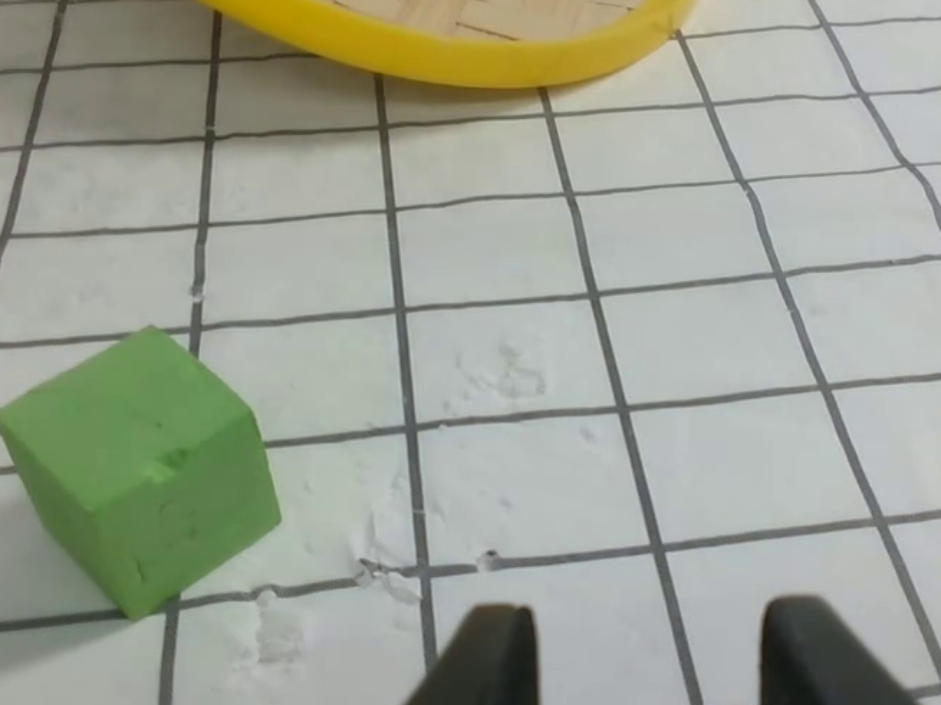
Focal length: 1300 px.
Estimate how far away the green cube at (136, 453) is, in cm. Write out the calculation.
True span ≈ 4.7 cm
Endpoints: (75, 364), (216, 569)
Span in the image = √((216 − 75)² + (569 − 364)²) = 249 px
Distance = focal length × true span ÷ span in the image = 1300 × 4.7 ÷ 249 = 24.5 cm
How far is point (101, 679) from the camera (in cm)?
23.9
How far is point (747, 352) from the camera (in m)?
0.307
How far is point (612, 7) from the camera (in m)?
0.408
